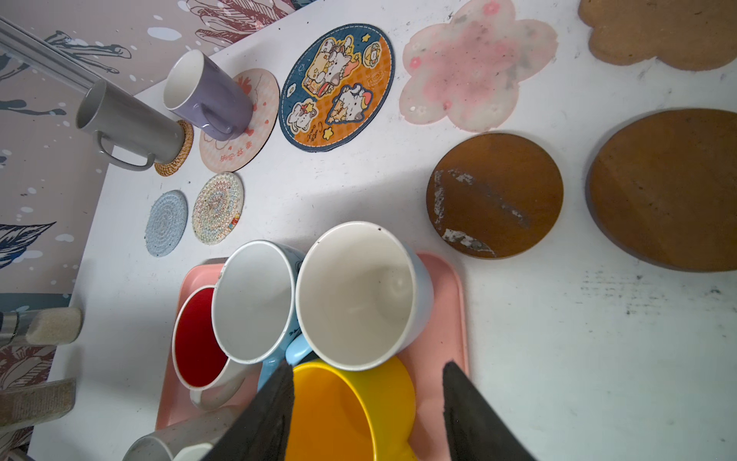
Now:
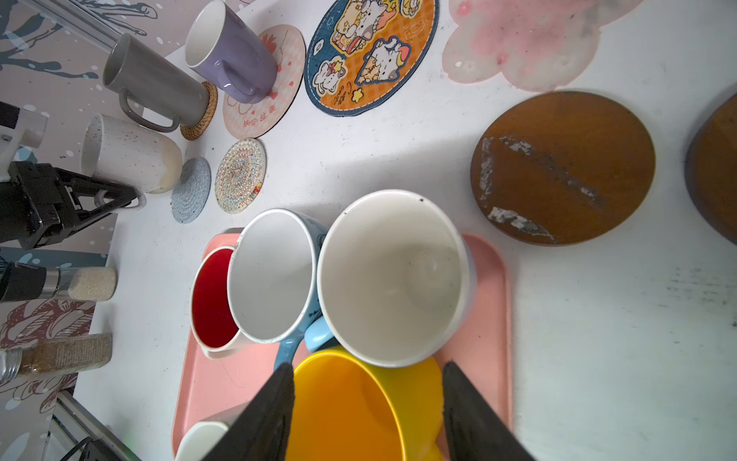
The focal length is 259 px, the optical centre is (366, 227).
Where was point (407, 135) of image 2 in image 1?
[372, 168]
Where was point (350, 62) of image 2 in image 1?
[320, 104]
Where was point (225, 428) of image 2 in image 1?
[209, 445]
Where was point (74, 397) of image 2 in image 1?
[28, 454]
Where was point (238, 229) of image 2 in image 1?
[217, 259]
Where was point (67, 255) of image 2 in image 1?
[24, 297]
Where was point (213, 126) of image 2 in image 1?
[190, 161]
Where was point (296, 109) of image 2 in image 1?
[272, 144]
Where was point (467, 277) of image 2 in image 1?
[419, 291]
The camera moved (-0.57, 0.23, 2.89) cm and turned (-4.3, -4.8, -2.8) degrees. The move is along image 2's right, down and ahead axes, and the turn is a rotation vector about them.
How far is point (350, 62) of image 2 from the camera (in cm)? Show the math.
Match in image 1: (320, 104)
Lens distortion: small, but non-square pixels can throw off triangulation
Depth ≈ 31.6 cm
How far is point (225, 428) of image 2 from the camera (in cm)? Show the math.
Match in image 1: (209, 445)
Lens distortion: small, but non-square pixels can throw off triangulation
Depth ≈ 15.4 cm
